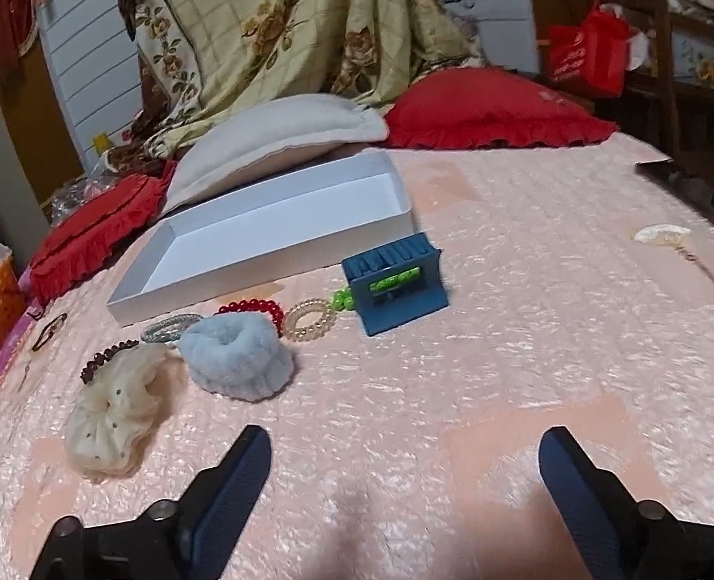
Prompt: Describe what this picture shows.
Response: A gripper's two dark fingers reach over a pale pink quilted surface holding scrunchies, beaded bracelets, a blue slotted object and an open white box, with cushions and a floral cloth behind.

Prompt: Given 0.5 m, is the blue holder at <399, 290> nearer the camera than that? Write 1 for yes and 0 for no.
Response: 1

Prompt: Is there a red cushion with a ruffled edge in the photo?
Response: Yes, there is a red cushion with a ruffled edge.

